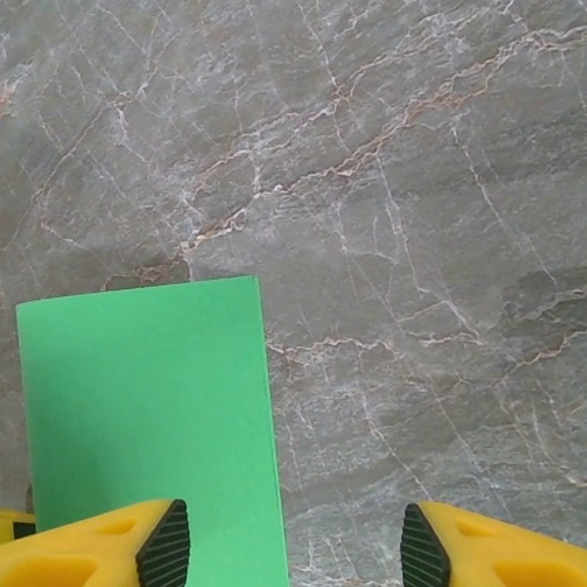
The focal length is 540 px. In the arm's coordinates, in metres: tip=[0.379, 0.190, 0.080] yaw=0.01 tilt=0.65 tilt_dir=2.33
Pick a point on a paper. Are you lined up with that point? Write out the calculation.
Paper: at (145, 410)
Going straight down, the gripper lands at: (398, 449)
Error right in the image ≈ -0.076 m
Error up in the image ≈ 0.008 m
Image right, in the arm's axes = (cos(yaw), sin(yaw)) = (cos(0.01), sin(0.01)) = (1.000, 0.010)
Image up, in the arm's axes = (-sin(yaw), cos(yaw)) = (-0.010, 1.000)
Move = error right × image right + error up × image up = -0.076 × (1.000, 0.010) + 0.008 × (-0.010, 1.000) = (-0.076, 0.007) m
Goal = tip + move = (0.379, 0.190) + (-0.076, 0.007) = (0.303, 0.197) m
Length of the move = √((-0.076)² + 0.007²) = 0.076 m
Lined up (within 0.02 m)? 0.076 ≥ 0.02, so no
